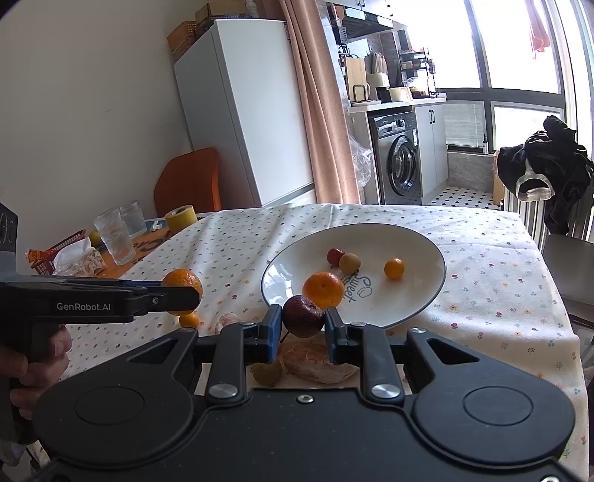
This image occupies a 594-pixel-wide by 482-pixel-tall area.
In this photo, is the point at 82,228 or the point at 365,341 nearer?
the point at 365,341

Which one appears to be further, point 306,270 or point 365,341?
point 306,270

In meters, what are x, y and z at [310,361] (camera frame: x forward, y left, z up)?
(0.222, -0.005, -0.099)

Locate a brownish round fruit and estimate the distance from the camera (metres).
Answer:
(267, 373), 0.223 metres

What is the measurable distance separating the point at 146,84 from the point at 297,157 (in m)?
0.953

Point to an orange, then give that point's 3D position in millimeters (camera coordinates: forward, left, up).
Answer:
[323, 289], at (283, -19, -46)

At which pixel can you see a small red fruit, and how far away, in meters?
(335, 256), 0.362 meters

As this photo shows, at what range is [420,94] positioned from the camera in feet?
6.999

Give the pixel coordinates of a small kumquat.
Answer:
(188, 319)

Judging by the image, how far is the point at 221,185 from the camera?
4.346 ft

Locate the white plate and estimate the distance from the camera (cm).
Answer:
(427,297), 24.1 cm

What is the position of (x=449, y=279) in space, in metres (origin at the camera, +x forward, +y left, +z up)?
(0.300, -0.175, -0.042)

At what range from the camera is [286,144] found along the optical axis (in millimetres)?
1208

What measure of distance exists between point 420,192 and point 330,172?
1095mm

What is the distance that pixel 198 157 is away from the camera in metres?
1.257

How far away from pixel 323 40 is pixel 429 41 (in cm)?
181.9

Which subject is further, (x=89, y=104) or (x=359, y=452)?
(x=89, y=104)

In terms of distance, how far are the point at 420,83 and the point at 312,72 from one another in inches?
67.06

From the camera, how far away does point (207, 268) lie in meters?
0.448

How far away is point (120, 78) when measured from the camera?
1.026 metres

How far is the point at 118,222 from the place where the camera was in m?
0.542

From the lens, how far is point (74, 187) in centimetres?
100.6
